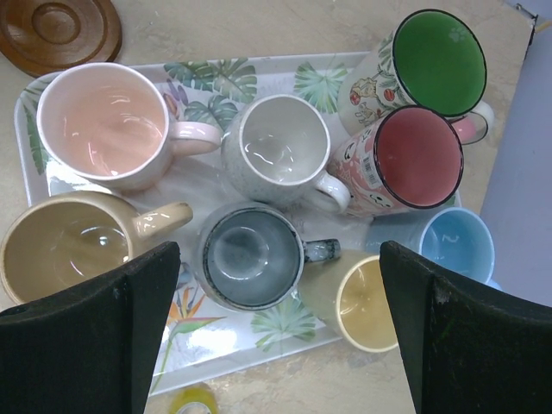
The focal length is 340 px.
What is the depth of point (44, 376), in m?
0.066
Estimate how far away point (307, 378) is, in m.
0.364
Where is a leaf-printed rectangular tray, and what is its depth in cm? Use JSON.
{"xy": [211, 341], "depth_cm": 33.5}
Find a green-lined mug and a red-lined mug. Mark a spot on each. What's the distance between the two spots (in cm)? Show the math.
Green-lined mug: at (429, 65), depth ≈ 35.2 cm
Red-lined mug: at (401, 166), depth ≈ 34.6 cm
Gap across the image ≈ 11.2 cm
Depth gap = 35.2 - 34.6 = 0.6 cm
Distance = sqrt(gap across the image^2 + depth gap^2) = sqrt(11.2^2 + 0.6^2) = 11.2 cm
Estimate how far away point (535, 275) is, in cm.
37.1
